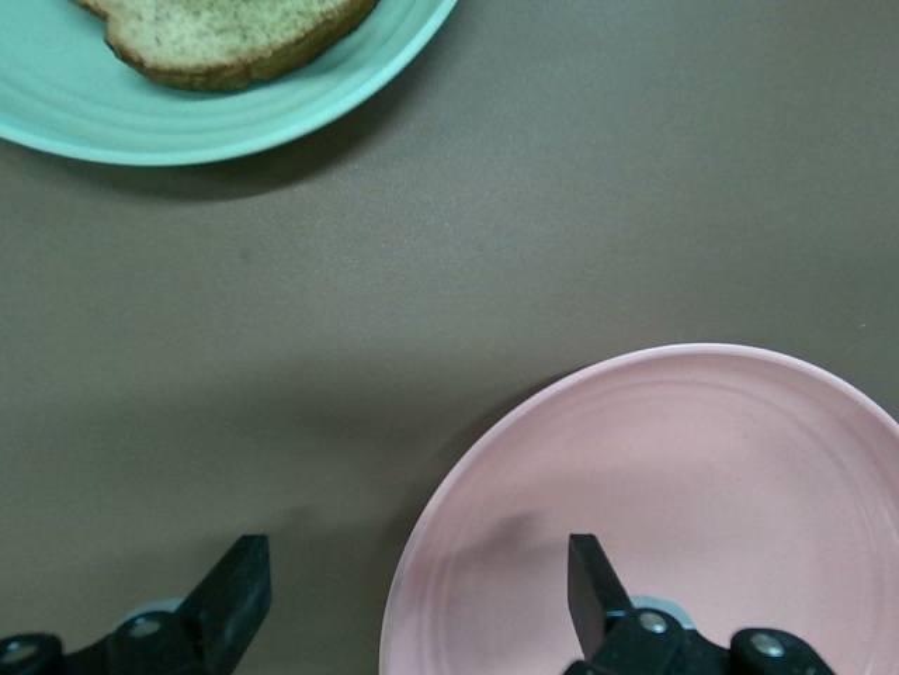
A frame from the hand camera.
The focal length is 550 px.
### Sideways and up-down adjustment to point the claw at the pink plate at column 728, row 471? I need it in centimeters. Tell me briefly.
10.9 cm right and 1.4 cm up in the gripper's frame.

### The pink plate — depth? I need it in centimeters. Tell me briefly.
It's about 19.4 cm away.

